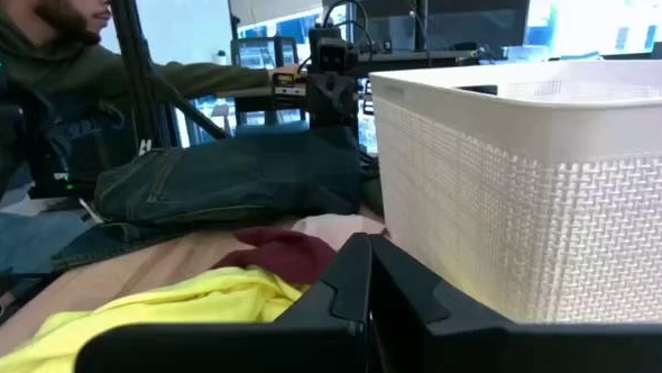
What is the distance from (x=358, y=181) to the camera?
60.9 centimetres

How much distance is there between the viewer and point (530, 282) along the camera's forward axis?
18.7 centimetres

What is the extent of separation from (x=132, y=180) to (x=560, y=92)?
657mm

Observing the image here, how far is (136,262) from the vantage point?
0.488 metres

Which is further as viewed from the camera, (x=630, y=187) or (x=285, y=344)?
(x=630, y=187)

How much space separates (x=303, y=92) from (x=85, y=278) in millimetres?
396

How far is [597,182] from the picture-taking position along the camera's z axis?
0.509ft

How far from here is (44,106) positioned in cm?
73.5

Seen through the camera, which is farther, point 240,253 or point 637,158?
point 240,253

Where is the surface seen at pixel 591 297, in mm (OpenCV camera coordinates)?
(132, 56, 180)

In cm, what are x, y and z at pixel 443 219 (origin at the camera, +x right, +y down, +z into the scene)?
(8.7, 2.6, 28.0)

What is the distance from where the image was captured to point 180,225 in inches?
21.78

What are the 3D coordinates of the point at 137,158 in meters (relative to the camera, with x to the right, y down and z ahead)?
(-0.348, -0.050, 0.659)

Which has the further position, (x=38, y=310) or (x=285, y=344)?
(x=38, y=310)

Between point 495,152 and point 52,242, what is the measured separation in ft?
2.074

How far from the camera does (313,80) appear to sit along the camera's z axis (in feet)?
1.790

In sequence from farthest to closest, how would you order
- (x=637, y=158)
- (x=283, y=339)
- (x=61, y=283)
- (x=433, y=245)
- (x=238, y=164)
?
(x=238, y=164)
(x=61, y=283)
(x=433, y=245)
(x=637, y=158)
(x=283, y=339)

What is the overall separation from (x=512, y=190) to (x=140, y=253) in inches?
19.49

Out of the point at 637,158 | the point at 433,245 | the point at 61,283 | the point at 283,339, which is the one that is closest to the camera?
the point at 283,339

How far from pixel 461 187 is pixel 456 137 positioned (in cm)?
3.3

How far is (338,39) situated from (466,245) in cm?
43.9

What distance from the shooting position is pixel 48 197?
2.581ft

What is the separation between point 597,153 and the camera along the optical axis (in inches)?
5.88
